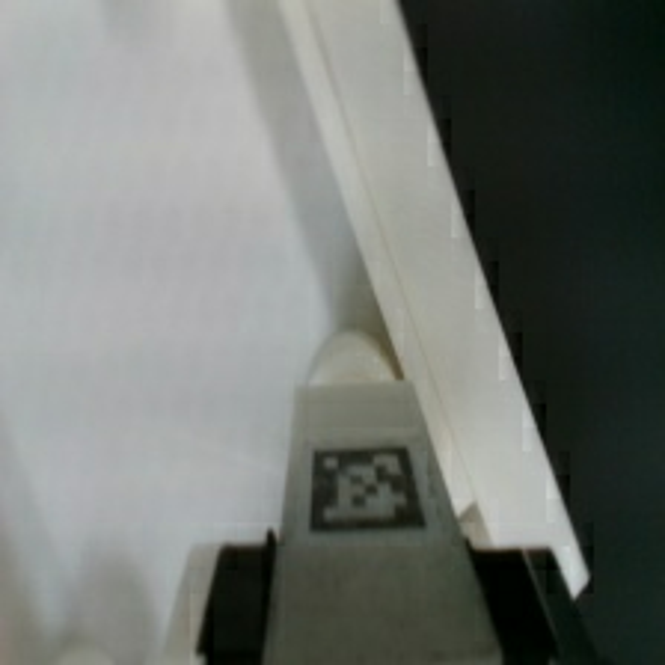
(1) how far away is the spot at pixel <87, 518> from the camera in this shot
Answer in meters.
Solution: 0.162 m
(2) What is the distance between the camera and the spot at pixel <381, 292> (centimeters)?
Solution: 13.0 cm
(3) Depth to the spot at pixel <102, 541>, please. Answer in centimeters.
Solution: 16.2 cm
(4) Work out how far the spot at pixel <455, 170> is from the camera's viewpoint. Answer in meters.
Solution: 0.154 m
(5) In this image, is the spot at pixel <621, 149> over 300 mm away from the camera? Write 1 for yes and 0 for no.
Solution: 0
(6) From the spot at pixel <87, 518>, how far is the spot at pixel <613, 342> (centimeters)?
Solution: 18.1 cm
